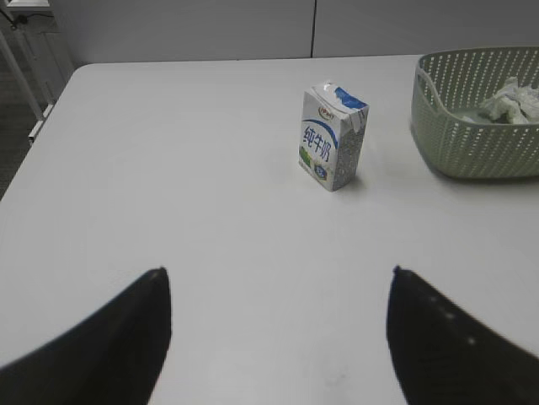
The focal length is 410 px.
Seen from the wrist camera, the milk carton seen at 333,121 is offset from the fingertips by six centimetres right.
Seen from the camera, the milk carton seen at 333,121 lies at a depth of forty-three centimetres.
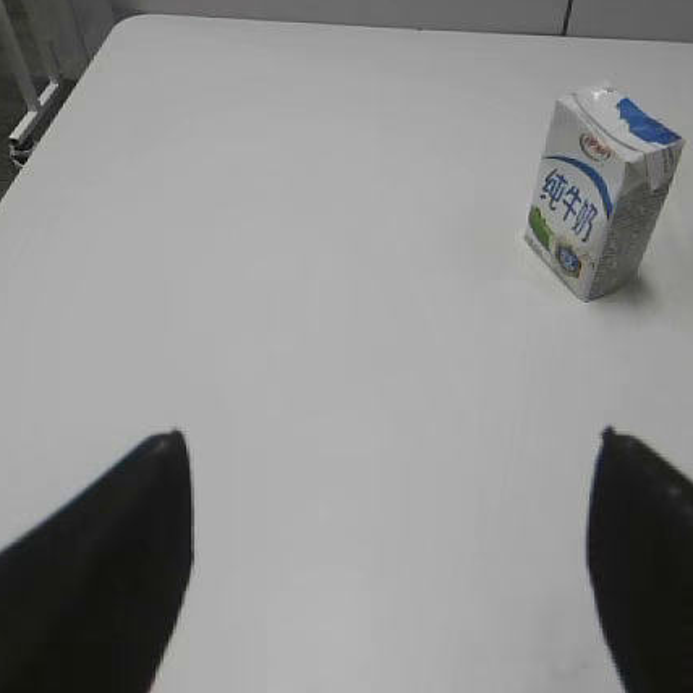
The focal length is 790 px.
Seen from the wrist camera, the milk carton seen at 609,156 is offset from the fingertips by twelve centimetres right.
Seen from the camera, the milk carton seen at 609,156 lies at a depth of forty-two centimetres.
